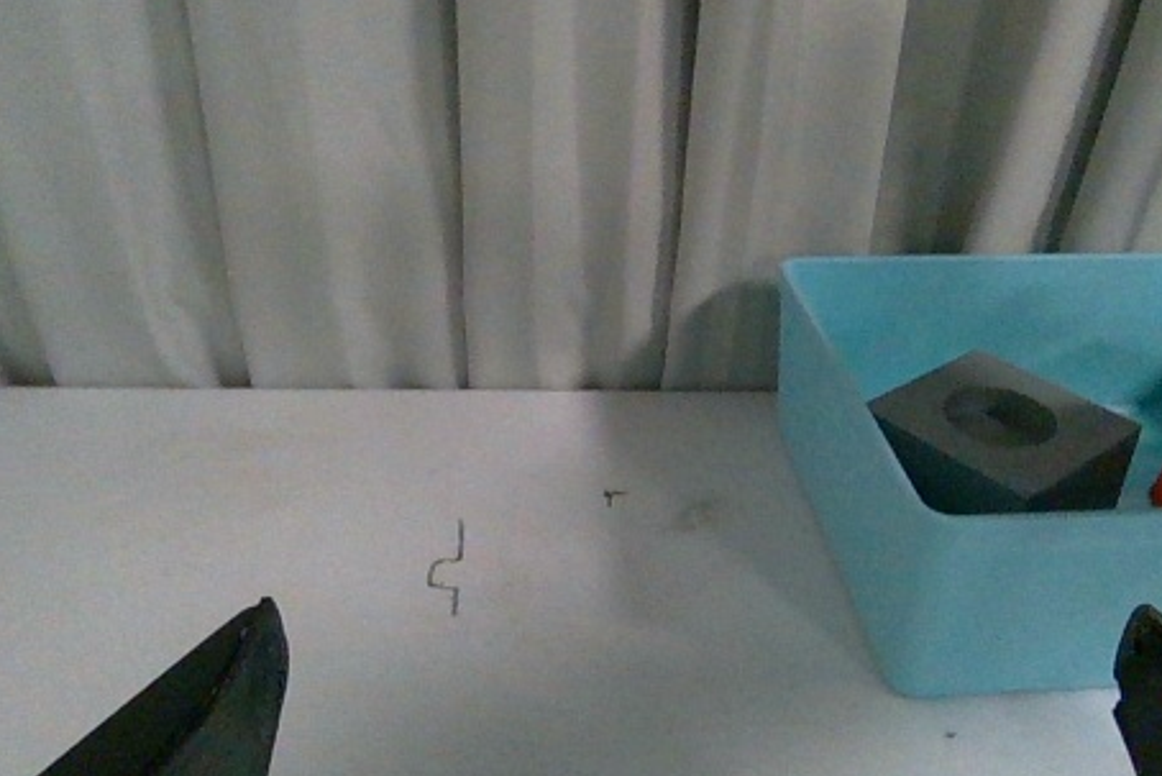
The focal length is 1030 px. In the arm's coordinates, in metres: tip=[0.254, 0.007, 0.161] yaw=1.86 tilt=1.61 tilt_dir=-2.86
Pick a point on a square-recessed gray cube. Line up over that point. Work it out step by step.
Square-recessed gray cube: at (989, 436)
Going straight down, the gripper lands: below the image
Offset right in the image ≈ 0.180 m
Offset up in the image ≈ 0.319 m
Image right, in the arm's axes = (cos(yaw), sin(yaw)) = (cos(1.86), sin(1.86)) = (-0.285, 0.958)
Image up, in the arm's axes = (-sin(yaw), cos(yaw)) = (-0.958, -0.285)
Move = offset right * image right + offset up * image up = 0.180 * (-0.285, 0.958) + 0.319 * (-0.958, -0.285) = (-0.357, 0.082) m
New position = tip + move = (0.254, 0.007) + (-0.357, 0.082) = (-0.103, 0.089) m
Distance to move = sqrt((-0.357)^2 + 0.082^2) = 0.366 m
Lined up already (within 0.02 m)? 0.366 >= 0.02, so no
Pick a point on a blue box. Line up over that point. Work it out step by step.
Blue box: at (973, 603)
Going straight down, the gripper lands: below the image
Offset right in the image ≈ 0.150 m
Offset up in the image ≈ 0.234 m
Image right, in the arm's axes = (cos(yaw), sin(yaw)) = (cos(1.86), sin(1.86)) = (-0.285, 0.958)
Image up, in the arm's axes = (-sin(yaw), cos(yaw)) = (-0.958, -0.285)
Move = offset right * image right + offset up * image up = 0.150 * (-0.285, 0.958) + 0.234 * (-0.958, -0.285) = (-0.267, 0.077) m
New position = tip + move = (0.254, 0.007) + (-0.267, 0.077) = (-0.013, 0.084) m
Distance to move = sqrt((-0.267)^2 + 0.077^2) = 0.278 m
Lined up already (within 0.02 m)? 0.278 >= 0.02, so no
